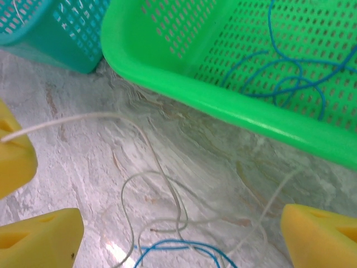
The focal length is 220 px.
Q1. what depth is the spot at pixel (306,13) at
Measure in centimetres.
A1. 21.8 centimetres from the camera.

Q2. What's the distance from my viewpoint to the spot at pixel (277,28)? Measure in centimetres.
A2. About 22.3 centimetres from the camera.

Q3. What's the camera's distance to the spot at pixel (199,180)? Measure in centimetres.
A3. Around 19.9 centimetres.

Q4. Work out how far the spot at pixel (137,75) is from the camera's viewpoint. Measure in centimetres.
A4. It's roughly 13.8 centimetres from the lens.

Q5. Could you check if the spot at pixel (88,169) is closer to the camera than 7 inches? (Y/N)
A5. N

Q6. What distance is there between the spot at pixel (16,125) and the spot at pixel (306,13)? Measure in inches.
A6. Estimated: 10.3 inches.

